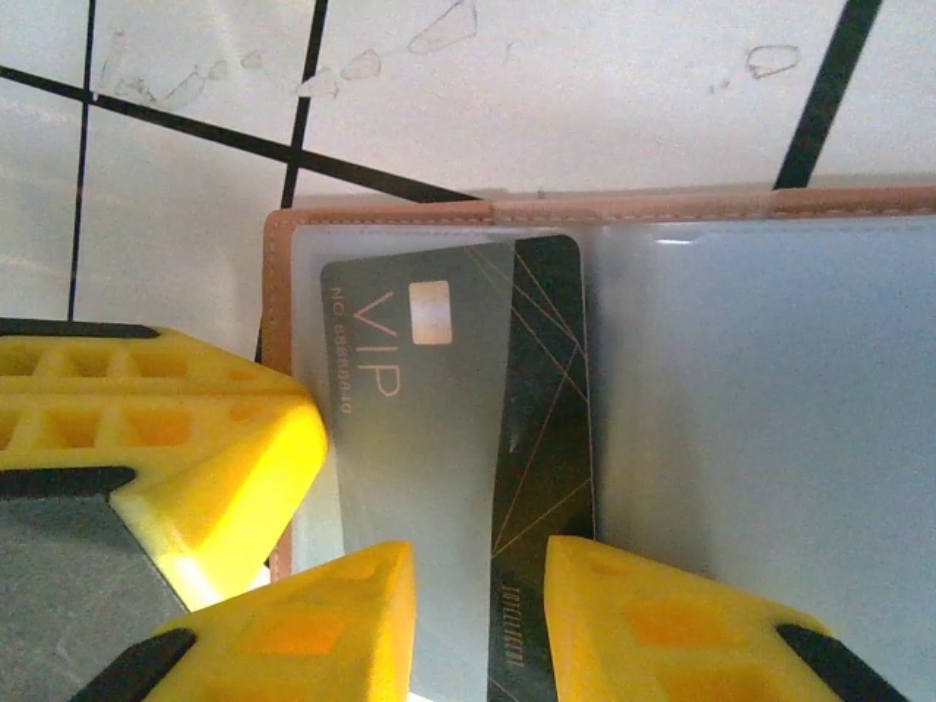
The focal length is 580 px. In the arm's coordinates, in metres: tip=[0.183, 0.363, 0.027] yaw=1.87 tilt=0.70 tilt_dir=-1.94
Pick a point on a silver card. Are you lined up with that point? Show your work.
Silver card: at (426, 426)
Spot straight below the gripper: (503, 555)
Error right in the image: about -0.015 m
Error up in the image: about 0.021 m
Image right, in the arm's axes = (cos(yaw), sin(yaw)) = (cos(1.87), sin(1.87)) = (-0.295, 0.956)
Image up, in the arm's axes = (-sin(yaw), cos(yaw)) = (-0.956, -0.295)
Move = error right * image right + error up * image up = -0.015 * (-0.295, 0.956) + 0.021 * (-0.956, -0.295) = (-0.016, -0.021) m
Target = tip + move = (0.183, 0.363) + (-0.016, -0.021) = (0.167, 0.342) m
Length of the move = sqrt((-0.016)^2 + (-0.021)^2) = 0.026 m
Lined up (within 0.02 m)? 0.026 >= 0.02, so no
